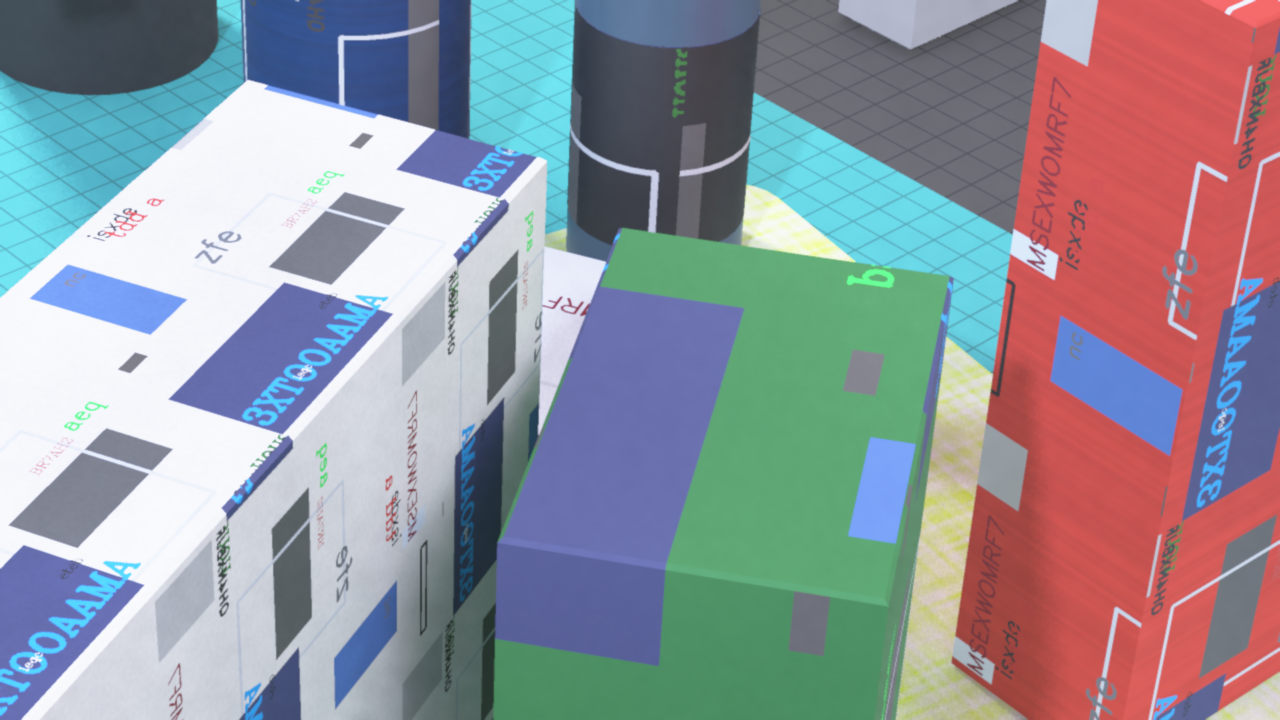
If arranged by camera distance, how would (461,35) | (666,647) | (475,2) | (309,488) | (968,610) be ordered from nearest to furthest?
(309,488) → (666,647) → (968,610) → (461,35) → (475,2)

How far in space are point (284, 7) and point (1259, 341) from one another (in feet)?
1.010

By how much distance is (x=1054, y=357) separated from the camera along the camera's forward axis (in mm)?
631

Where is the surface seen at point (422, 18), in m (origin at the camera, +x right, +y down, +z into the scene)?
(-0.061, -0.095, 0.798)

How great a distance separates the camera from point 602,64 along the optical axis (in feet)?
2.592

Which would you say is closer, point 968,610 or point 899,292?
point 899,292

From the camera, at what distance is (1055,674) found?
0.670 metres

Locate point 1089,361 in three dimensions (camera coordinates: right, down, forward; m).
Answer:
(0.098, 0.000, 0.623)

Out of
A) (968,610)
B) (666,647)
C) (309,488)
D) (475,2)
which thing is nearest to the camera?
(309,488)

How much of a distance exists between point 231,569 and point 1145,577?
0.286 meters

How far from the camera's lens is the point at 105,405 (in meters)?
0.417

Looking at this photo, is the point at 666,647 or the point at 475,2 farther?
the point at 475,2

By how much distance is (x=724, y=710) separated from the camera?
0.464m

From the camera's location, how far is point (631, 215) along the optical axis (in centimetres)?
81.1

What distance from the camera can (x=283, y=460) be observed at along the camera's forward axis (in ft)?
1.351

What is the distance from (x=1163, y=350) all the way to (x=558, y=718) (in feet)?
0.629

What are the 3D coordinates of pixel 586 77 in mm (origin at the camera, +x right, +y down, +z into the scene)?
(-15, -79, 798)

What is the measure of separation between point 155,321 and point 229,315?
0.037ft

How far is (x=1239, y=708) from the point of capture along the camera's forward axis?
0.692 m

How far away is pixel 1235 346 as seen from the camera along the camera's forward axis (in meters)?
0.609

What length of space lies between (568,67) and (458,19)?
129 millimetres

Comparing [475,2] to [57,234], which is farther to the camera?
[475,2]

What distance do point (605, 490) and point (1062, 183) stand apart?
184 millimetres
